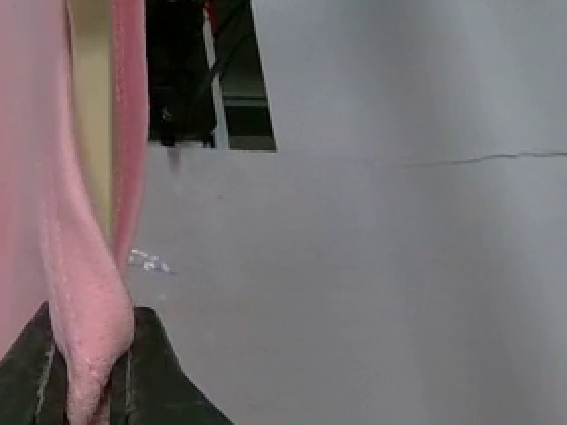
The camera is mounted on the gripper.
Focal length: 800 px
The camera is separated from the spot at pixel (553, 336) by 23.4 inches.
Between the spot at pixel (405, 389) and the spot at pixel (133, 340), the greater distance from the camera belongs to the spot at pixel (405, 389).
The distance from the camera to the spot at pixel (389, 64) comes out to 26.3 inches.
